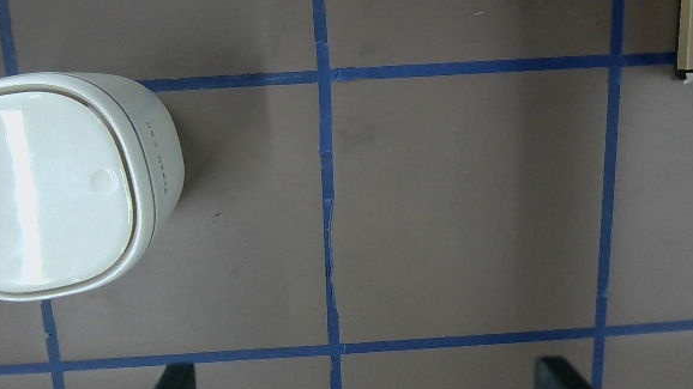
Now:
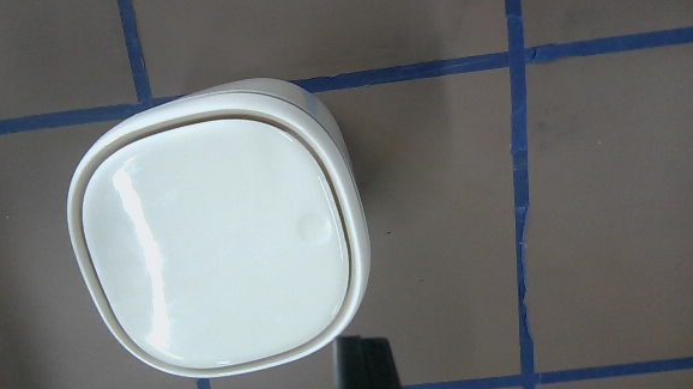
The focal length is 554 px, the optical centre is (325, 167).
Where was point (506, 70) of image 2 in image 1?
[315, 85]
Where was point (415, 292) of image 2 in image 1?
[239, 267]
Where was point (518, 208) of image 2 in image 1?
[325, 200]
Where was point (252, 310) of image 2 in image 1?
[54, 246]
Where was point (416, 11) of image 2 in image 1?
[243, 32]
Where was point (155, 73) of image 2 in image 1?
[23, 64]
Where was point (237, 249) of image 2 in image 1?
[43, 195]
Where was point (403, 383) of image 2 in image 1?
[225, 349]
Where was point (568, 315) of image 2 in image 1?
[368, 294]
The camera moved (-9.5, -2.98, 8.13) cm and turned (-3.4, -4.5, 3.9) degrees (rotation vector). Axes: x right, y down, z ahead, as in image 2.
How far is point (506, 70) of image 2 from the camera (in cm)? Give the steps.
Match in image 1: (315, 85)
Lens distortion: small
Corrected for the turn = (315, 85) rotated by (3.4, 4.5, -3.9) degrees = (352, 50)
Disparity in x = 352 - 506 = -154 px
Pixels from centre = 352 - 325 = 27 px
Depth = (focal length · move right - pixels from centre · move ahead) / disparity = (554 · (-9.5) - 27 · 8.13) / (-154) = (-5263 - 219.51) / (-154) = -5482.51 / (-154) = 35.6 cm
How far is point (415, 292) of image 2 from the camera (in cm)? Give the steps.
Match in image 1: (239, 267)
Lens distortion: small
Corrected for the turn = (239, 267) rotated by (3.4, 4.5, -3.9) degrees = (289, 237)
Disparity in x = 289 - 415 = -126 px
Pixels from centre = 289 - 325 = -36 px
Depth = (focal length · move right - pixels from centre · move ahead) / disparity = (554 · (-9.5) - (-36) · 8.13) / (-126) = (-5263 - (-292.68)) / (-126) = -4970.32 / (-126) = 39.4 cm
